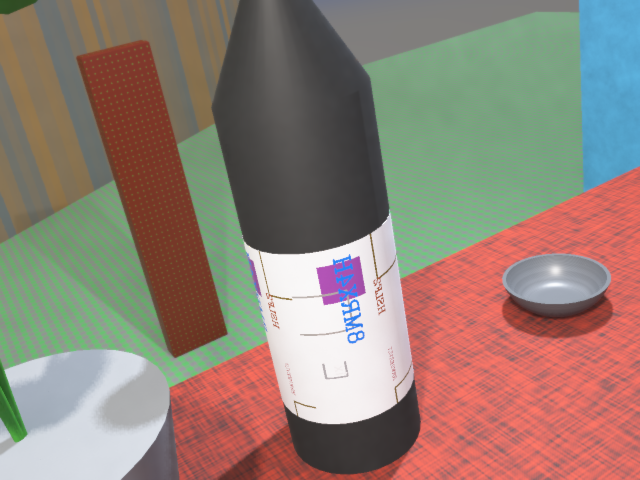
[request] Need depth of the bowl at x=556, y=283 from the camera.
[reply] 59.6 centimetres.
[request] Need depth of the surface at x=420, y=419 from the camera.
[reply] 47.7 centimetres.
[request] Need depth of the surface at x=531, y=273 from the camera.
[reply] 60.0 centimetres.
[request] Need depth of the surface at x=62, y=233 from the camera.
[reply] 324.5 centimetres.
